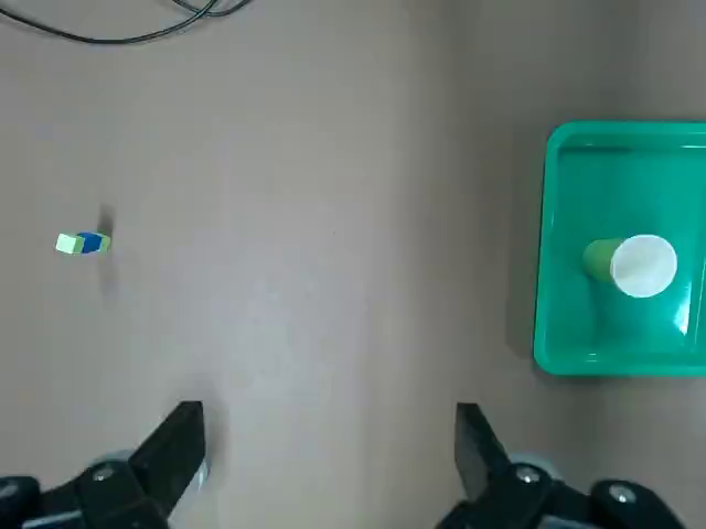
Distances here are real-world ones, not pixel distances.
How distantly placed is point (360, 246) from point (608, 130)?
1.141ft

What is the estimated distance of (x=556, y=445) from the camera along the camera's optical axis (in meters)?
0.615

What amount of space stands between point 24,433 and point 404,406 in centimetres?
55.5

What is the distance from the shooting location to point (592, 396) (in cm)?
60.7

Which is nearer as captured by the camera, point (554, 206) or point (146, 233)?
point (554, 206)

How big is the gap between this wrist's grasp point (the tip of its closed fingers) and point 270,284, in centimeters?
45.1

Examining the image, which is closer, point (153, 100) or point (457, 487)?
point (153, 100)

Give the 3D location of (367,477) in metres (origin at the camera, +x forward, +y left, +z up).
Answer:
(0.624, -0.019, -0.304)

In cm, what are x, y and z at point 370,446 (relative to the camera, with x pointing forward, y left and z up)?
(61.8, -2.2, -25.6)

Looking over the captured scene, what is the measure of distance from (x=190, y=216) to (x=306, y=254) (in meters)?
0.166

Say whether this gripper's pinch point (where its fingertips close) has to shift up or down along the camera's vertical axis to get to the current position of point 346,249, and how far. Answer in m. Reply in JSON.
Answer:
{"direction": "up", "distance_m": 0.079}

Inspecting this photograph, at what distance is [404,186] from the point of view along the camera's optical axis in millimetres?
575

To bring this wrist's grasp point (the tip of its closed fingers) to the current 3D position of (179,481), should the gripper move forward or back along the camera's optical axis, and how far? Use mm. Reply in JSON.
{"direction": "back", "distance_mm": 34}

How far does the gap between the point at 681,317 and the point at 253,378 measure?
0.606 metres

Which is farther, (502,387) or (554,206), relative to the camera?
(502,387)

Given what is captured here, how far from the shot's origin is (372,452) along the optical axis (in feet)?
2.032

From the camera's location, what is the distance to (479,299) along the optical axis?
59.2 centimetres

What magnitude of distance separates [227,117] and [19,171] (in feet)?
0.970

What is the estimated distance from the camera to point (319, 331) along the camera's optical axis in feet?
1.967

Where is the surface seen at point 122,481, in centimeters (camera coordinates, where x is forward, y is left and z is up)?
(9.4, 5.1, -4.7)

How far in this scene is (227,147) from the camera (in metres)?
0.571

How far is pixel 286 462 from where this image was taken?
2.044 feet

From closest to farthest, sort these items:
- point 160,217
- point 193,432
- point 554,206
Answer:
point 193,432 → point 554,206 → point 160,217

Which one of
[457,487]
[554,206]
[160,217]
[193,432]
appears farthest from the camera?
[457,487]

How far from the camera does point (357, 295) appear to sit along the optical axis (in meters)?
0.593

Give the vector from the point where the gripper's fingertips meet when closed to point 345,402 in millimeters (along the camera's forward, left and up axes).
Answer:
(455, 5, -138)

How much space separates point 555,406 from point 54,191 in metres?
0.761
